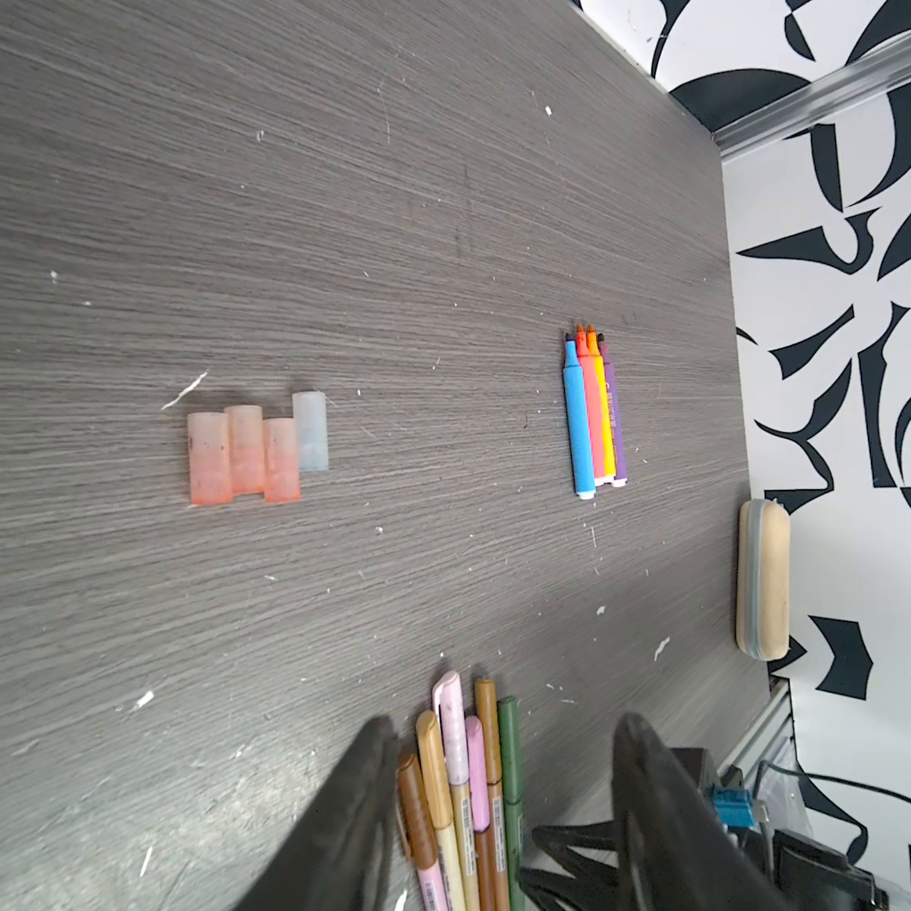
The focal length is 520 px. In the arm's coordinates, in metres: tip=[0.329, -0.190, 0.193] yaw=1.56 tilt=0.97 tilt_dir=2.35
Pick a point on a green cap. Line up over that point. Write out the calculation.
Green cap: pixel (510, 702)
Spot straight below the gripper: (181, 634)
Offset right in the picture ≈ 0.187 m
Offset up in the picture ≈ -0.058 m
Picture right, in the arm's axes = (cos(yaw), sin(yaw)) = (cos(1.56), sin(1.56)) = (0.011, 1.000)
Picture up, in the arm's axes = (-sin(yaw), cos(yaw)) = (-1.000, 0.011)
Move = offset right × picture right + offset up × picture up = 0.187 × (0.011, 1.000) + (-0.058) × (-1.000, 0.011) = (0.060, 0.186) m
Goal = tip + move = (0.329, -0.190) + (0.060, 0.186) = (0.389, -0.004) m
Distance to move = √(0.060² + 0.186²) = 0.195 m
Lined up before the move (within 0.02 m)? 0.195 ≥ 0.02, so no
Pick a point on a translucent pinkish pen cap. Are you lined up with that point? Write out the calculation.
Translucent pinkish pen cap: pixel (208, 422)
Spot straight below the gripper: (181, 634)
Offset right in the picture ≈ -0.001 m
Offset up in the picture ≈ 0.082 m
Picture right, in the arm's axes = (cos(yaw), sin(yaw)) = (cos(1.56), sin(1.56)) = (0.011, 1.000)
Picture up, in the arm's axes = (-sin(yaw), cos(yaw)) = (-1.000, 0.011)
Move = offset right × picture right + offset up × picture up = -0.001 × (0.011, 1.000) + 0.082 × (-1.000, 0.011) = (-0.082, 0.000) m
Goal = tip + move = (0.329, -0.190) + (-0.082, 0.000) = (0.247, -0.190) m
Distance to move = √((-0.082)² + 0.000²) = 0.082 m
Lined up (within 0.02 m)? 0.082 ≥ 0.02, so no
